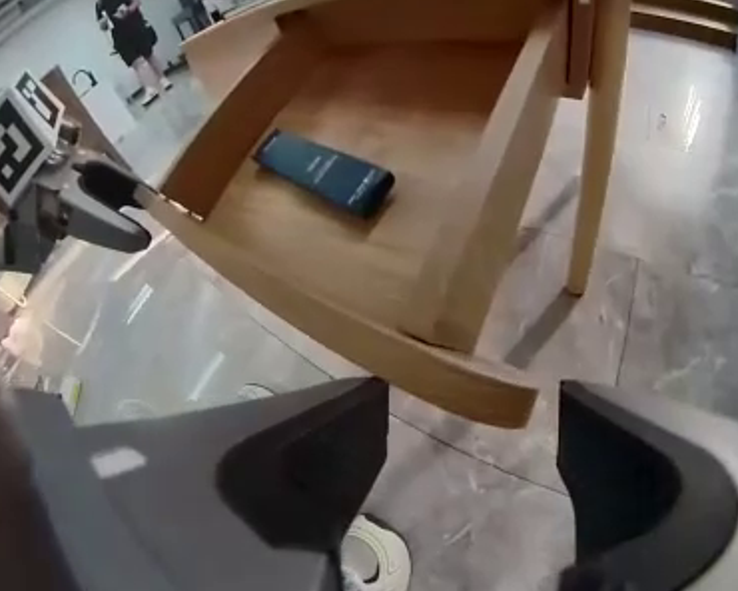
The spot at pixel 427,76 and the spot at pixel 298,76: which is further from the camera?
The spot at pixel 298,76

Looking at this photo, what's the depth of the spot at pixel 312,356 (centimetres)? Roughly is fine.
54 cm

I need to know: is the spot at pixel 641,98 nearer the camera than the spot at pixel 242,172 is?
No

